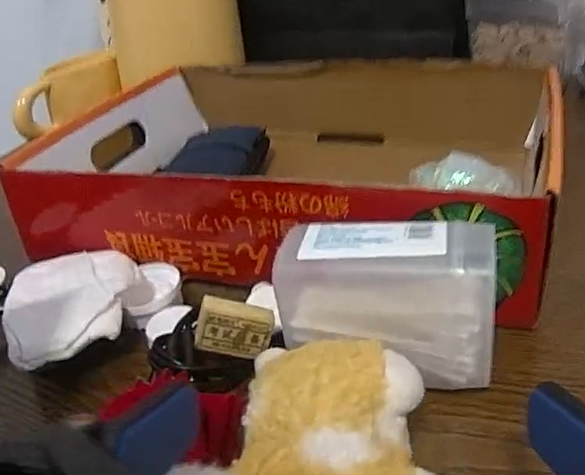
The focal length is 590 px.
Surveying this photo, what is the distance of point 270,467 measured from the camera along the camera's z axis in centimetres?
14.1

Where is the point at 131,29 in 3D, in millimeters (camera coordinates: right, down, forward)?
(-168, -211, 558)

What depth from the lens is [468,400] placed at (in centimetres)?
22.5

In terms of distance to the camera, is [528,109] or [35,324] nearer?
[35,324]

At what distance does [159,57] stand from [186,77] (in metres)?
0.068

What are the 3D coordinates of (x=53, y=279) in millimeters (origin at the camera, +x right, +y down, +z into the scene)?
(-136, 23, 312)

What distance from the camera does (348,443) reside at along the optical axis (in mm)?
147

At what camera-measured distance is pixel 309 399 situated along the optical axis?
0.165 m

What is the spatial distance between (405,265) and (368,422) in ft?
0.228

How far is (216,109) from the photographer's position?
52.5 cm

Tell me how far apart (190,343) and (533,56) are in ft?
1.507

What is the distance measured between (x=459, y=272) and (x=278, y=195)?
0.320ft

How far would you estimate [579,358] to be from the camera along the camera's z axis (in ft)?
0.768

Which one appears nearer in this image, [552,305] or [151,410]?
[151,410]

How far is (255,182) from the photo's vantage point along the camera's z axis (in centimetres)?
26.6

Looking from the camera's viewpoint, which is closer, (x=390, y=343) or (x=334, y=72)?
(x=390, y=343)

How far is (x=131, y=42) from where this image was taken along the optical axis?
0.566 meters
